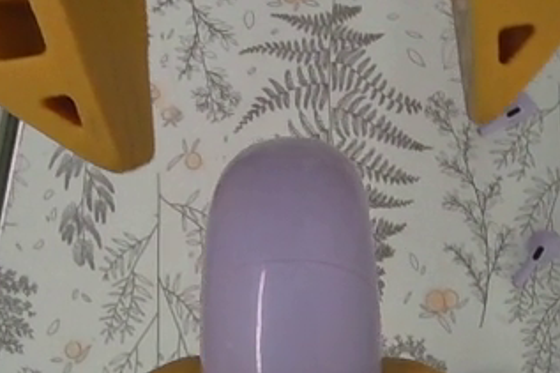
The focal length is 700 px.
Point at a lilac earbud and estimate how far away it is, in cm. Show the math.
Position in the image: (288, 294)
Endpoints: (202, 336), (378, 336)
Span in pixels = 378 - 202 = 176 px
Actual span: about 1.9 cm
Depth = focal length * actual span / span in pixels = 700 * 1.9 / 176 = 7.6 cm
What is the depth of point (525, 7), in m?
0.091
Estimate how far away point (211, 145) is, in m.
0.358
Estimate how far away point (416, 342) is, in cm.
34.0
